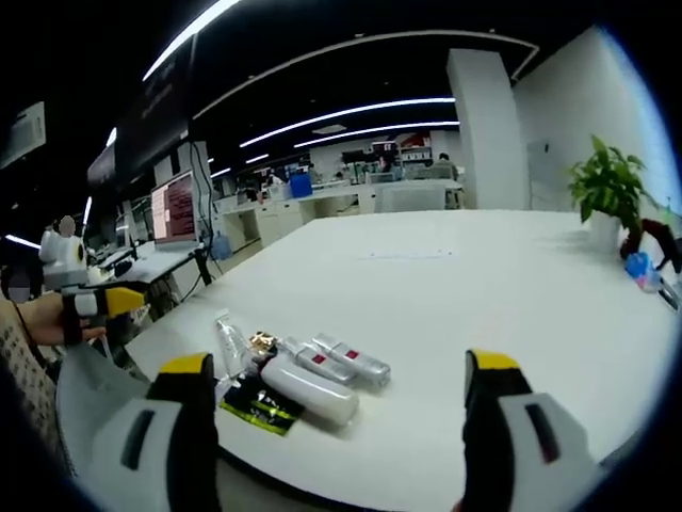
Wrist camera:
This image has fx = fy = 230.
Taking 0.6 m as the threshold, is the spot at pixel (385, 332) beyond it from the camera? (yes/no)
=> no
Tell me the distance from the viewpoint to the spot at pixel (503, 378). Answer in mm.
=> Looks like 61 mm.
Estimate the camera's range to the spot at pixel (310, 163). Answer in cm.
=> Around 526.8 cm.
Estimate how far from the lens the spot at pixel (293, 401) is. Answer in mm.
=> The depth is 230 mm.
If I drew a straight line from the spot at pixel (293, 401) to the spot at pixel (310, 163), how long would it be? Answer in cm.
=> My estimate is 565.0 cm.
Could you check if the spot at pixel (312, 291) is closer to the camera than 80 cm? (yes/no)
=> yes
